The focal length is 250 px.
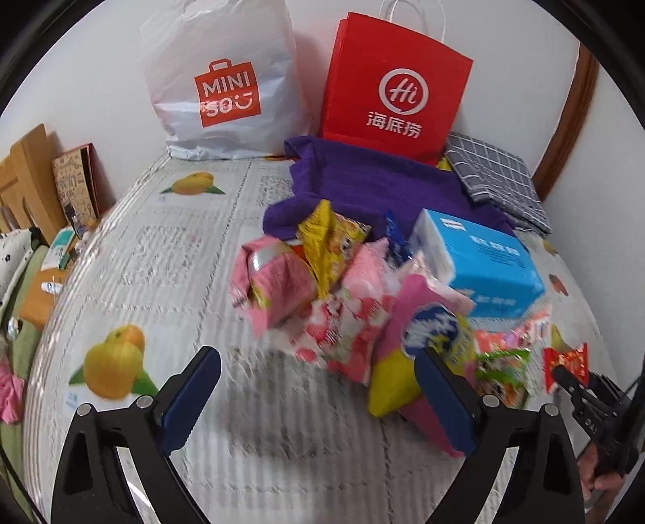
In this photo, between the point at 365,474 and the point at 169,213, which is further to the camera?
the point at 169,213

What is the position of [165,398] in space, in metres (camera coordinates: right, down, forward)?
(-0.053, 0.041, 0.066)

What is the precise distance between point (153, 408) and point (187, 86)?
1.288 ft

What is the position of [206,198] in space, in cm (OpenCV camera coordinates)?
(-13.4, -9.8, 26.4)

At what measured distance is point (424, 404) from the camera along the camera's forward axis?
0.399 feet

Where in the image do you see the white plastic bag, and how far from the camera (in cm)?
[226,81], 24.4 cm

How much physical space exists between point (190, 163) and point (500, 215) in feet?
1.69

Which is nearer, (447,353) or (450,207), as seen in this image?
(447,353)

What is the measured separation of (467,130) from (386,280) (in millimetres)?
530

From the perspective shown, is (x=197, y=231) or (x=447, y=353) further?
(x=197, y=231)

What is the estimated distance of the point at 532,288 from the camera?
0.620 ft

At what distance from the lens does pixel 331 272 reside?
0.608 feet

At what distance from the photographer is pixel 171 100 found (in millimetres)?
250

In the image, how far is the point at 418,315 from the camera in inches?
5.55

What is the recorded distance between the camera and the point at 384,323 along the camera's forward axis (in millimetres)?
153

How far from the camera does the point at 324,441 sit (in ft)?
0.42

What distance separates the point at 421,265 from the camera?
0.607ft

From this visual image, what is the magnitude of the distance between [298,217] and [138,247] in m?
0.17
